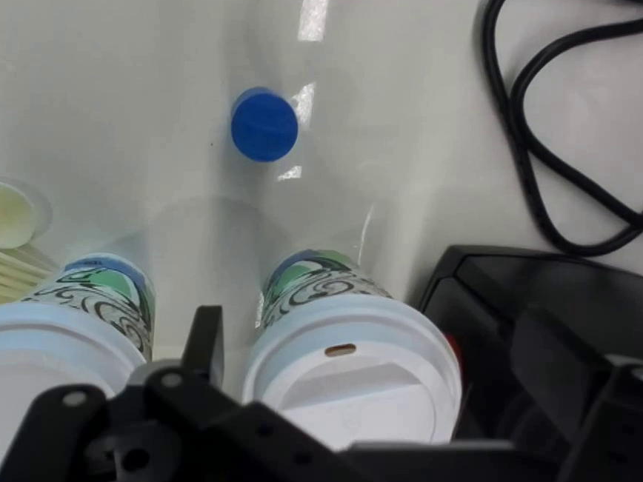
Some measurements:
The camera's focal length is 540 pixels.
**Question:** Checking: how far is the spot at pixel (519, 259) from my camera right now in inches? Format: JSON
**Answer:** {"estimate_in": 12.3}

**Question:** What's the depth to the blue cylinder seen at (264, 128) in inches? Format: JSON
**Answer:** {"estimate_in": 9.3}

**Question:** What's nearer the camera in this picture, the spot at pixel (27, 159) or the spot at pixel (392, 457)? Format: JSON
**Answer:** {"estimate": "spot at pixel (392, 457)"}

**Question:** distance from camera to the spot at pixel (387, 132) in inches? Format: JSON
**Answer:** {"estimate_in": 12.0}

**Question:** Could you check which is nearer to the camera, the spot at pixel (372, 165) or the spot at pixel (592, 452)? Format: JSON
**Answer:** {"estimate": "spot at pixel (592, 452)"}

